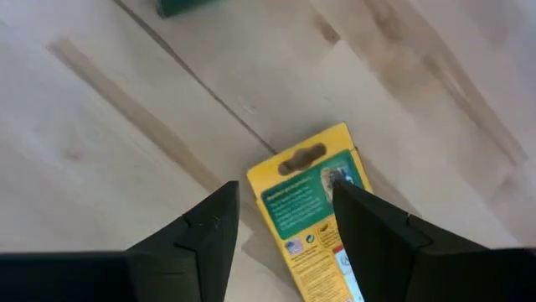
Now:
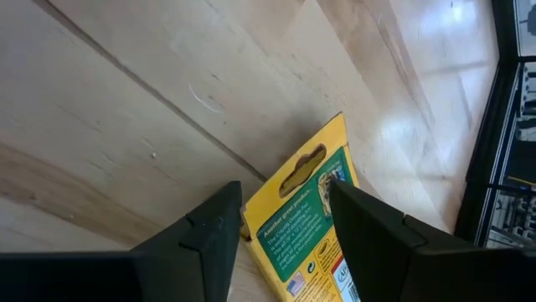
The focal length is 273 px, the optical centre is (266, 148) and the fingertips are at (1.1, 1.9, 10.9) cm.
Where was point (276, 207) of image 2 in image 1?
[276, 181]
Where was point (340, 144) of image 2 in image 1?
[345, 147]
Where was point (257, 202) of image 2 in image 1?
[259, 172]
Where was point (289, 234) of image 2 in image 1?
[290, 205]
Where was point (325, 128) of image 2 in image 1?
[325, 132]
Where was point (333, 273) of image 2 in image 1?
[335, 253]
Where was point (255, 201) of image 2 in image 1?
[258, 170]
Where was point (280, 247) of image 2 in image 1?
[280, 212]
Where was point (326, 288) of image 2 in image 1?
[326, 263]
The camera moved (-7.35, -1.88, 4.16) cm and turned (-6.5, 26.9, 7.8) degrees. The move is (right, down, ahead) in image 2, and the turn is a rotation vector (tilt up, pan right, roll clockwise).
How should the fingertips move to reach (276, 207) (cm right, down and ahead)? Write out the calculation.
In image 1: (276, 181)
Lens distortion: small
With the camera's turn undone = (276, 181) rotated by (6.5, -26.9, -7.8) degrees = (143, 159)
Disparity in x = 143 - 276 = -133 px
Pixels from centre = 143 - 266 = -123 px
Depth = (focal length * move right - pixels from centre * move ahead) / disparity = (273 * (-7.35) - (-123) * 4.16) / (-133) = (-2006.55 - (-511.68)) / (-133) = -1494.87 / (-133) = 11.2 cm
Right of the camera = (x - centre x) * depth / focal length = (276 - 266) * 11.2 / 273 = 0.4 cm
Down from the camera = (y - centre y) * depth / focal length = (207 - 148) * 11.2 / 273 = 2.4 cm
Offset = (right, down, depth) - fingertips = (0.4, 2.4, 11.2) - (1.1, 1.9, 10.9) = (-0.7, 0.5, 0.3) cm
Would closing now pinch that exact spot? yes
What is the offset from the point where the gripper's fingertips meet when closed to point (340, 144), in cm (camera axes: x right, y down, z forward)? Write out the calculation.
In image 1: (345, 147)
Lens distortion: small
With the camera's turn undone = (345, 147) rotated by (6.5, -26.9, -7.8) degrees = (211, 114)
Disparity in x = 211 - 340 = -129 px
Pixels from centre = 211 - 266 = -55 px
Depth = (focal length * move right - pixels from centre * move ahead) / disparity = (273 * (-7.35) - (-55) * 4.16) / (-129) = (-2006.55 - (-228.8)) / (-129) = -1777.75 / (-129) = 13.8 cm
Right of the camera = (x - centre x) * depth / focal length = (340 - 266) * 13.8 / 273 = 3.7 cm
Down from the camera = (y - centre y) * depth / focal length = (144 - 148) * 13.8 / 273 = -0.2 cm
Offset = (right, down, depth) - fingertips = (3.7, -0.2, 13.8) - (1.1, 1.9, 10.9) = (2.6, -2.1, 2.9) cm
Would closing now pinch that exact spot? no
